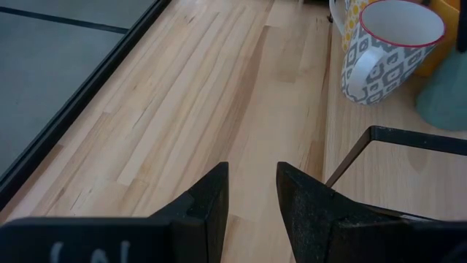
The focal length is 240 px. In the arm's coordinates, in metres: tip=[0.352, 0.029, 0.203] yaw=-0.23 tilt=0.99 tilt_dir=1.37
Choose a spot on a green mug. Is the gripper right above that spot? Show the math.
Green mug: at (441, 99)
Where the gripper would land: (253, 255)
Offset right in the picture: about 0.229 m
Offset up in the picture: about 0.147 m
Picture right, in the arm's axes = (cos(yaw), sin(yaw)) = (cos(-0.23), sin(-0.23)) = (0.974, -0.228)
Picture up, in the arm's axes = (-sin(yaw), cos(yaw)) = (0.228, 0.974)
Move = offset right * picture right + offset up * picture up = 0.229 * (0.974, -0.228) + 0.147 * (0.228, 0.974) = (0.257, 0.091) m
Goal = tip + move = (0.352, 0.029) + (0.257, 0.091) = (0.609, 0.120) m
Length of the move = sqrt(0.257^2 + 0.091^2) = 0.273 m
Lined up (within 0.02 m)? 0.273 >= 0.02, so no
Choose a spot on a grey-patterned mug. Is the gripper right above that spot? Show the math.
Grey-patterned mug: at (399, 28)
Where the gripper would land: (253, 255)
Offset right in the picture: about 0.171 m
Offset up in the picture: about 0.200 m
Picture right, in the arm's axes = (cos(yaw), sin(yaw)) = (cos(-0.23), sin(-0.23)) = (0.974, -0.228)
Picture up, in the arm's axes = (-sin(yaw), cos(yaw)) = (0.228, 0.974)
Move = offset right * picture right + offset up * picture up = 0.171 * (0.974, -0.228) + 0.200 * (0.228, 0.974) = (0.212, 0.156) m
Goal = tip + move = (0.352, 0.029) + (0.212, 0.156) = (0.564, 0.185) m
Length of the move = sqrt(0.212^2 + 0.156^2) = 0.263 m
Lined up (within 0.02 m)? 0.263 >= 0.02, so no
